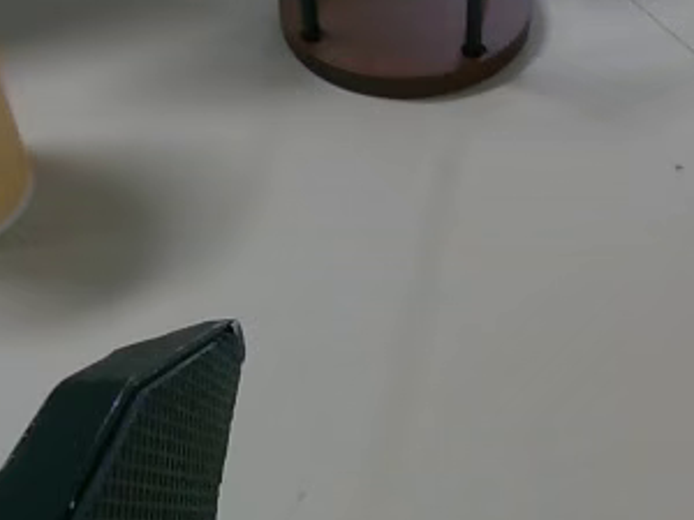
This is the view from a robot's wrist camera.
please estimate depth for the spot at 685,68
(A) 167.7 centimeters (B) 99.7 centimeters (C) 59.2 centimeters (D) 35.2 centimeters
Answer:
D
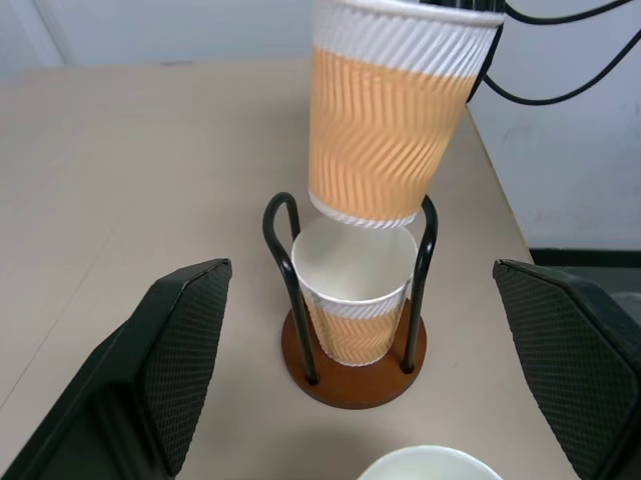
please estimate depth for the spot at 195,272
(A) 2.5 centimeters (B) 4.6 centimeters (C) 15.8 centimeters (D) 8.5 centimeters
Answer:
D
